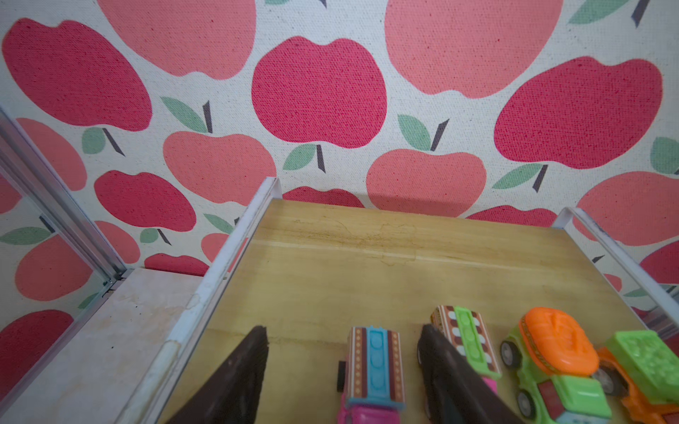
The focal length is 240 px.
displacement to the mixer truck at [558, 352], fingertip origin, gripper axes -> 0.105 meters right, 0.025 meters down and 0.009 meters forward
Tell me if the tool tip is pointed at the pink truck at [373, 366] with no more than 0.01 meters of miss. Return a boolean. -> false
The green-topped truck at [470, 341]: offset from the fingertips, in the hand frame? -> 0.064 meters right, 0.023 meters down and 0.013 meters forward
